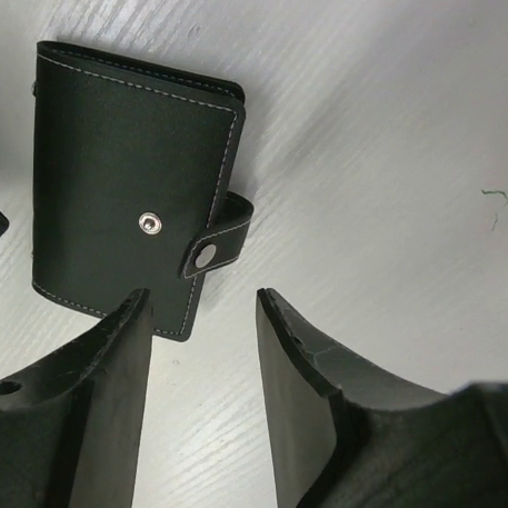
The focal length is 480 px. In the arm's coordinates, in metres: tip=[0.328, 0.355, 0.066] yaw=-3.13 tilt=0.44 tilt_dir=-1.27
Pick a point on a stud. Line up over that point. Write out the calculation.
Stud: pixel (151, 223)
Going straight down, the gripper lands at: (213, 255)
Offset right in the image ~ -0.024 m
Offset up in the image ~ 0.006 m
Image right, in the arm's axes = (cos(yaw), sin(yaw)) = (cos(-3.13), sin(-3.13)) = (-1.000, -0.012)
Image up, in the arm's axes = (-sin(yaw), cos(yaw)) = (0.012, -1.000)
Move = offset right * image right + offset up * image up = -0.024 * (-1.000, -0.012) + 0.006 * (0.012, -1.000) = (0.024, -0.006) m
New position = tip + move = (0.328, 0.355) + (0.024, -0.006) = (0.352, 0.349) m
Distance to move = sqrt(0.024**2 + (-0.006)**2) = 0.025 m
Lined up to begin with (within 0.02 m)? 0.025 >= 0.02, so no
